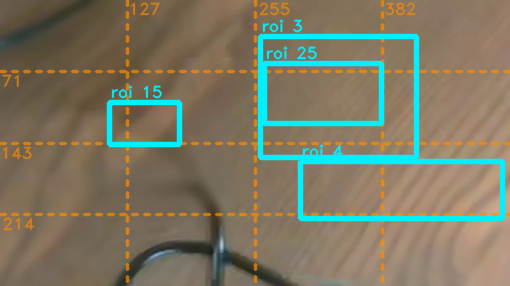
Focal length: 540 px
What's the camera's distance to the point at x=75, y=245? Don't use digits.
twenty-eight centimetres

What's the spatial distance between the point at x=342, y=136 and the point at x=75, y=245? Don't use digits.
sixteen centimetres

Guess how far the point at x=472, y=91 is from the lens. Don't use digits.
thirty-four centimetres

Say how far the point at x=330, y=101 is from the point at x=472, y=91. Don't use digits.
nine centimetres

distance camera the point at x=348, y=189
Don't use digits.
thirty-one centimetres

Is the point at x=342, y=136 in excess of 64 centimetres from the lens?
no

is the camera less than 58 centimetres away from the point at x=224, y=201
yes

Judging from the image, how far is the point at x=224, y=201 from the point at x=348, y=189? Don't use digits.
seven centimetres

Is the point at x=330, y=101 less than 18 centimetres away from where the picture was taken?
no

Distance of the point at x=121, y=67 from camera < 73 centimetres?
yes

